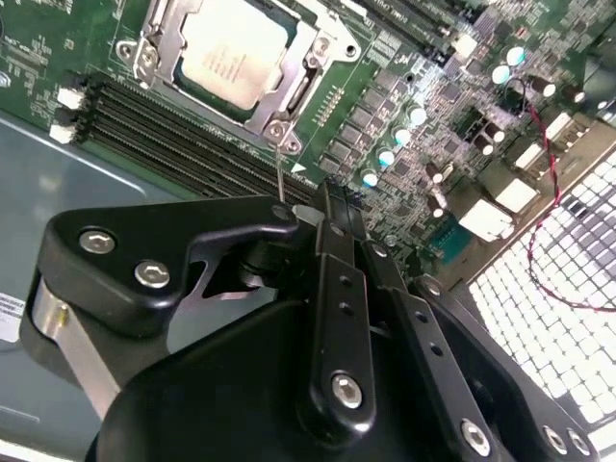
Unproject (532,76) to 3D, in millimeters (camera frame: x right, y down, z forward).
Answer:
(110, -74, 184)

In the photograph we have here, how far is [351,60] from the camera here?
0.182 metres

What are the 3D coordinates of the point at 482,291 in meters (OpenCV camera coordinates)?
(0.091, 0.032, 0.197)

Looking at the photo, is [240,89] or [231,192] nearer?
[240,89]

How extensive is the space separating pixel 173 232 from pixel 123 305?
22mm

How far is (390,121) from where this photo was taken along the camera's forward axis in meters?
0.198

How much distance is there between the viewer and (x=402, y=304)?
0.094m

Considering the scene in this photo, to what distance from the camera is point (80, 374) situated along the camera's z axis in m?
0.071

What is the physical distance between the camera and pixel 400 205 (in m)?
0.224

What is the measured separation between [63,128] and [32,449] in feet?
0.493

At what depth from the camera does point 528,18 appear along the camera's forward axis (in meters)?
0.171

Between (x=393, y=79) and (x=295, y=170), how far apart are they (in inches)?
2.75

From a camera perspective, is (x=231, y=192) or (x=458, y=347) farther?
(x=231, y=192)

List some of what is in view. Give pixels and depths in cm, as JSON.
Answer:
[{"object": "chip", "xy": [230, 52], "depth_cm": 17.6}]

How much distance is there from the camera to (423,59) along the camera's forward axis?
182mm

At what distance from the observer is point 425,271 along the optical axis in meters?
0.222

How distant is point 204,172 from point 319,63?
0.086 m

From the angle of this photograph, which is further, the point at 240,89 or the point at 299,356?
the point at 240,89
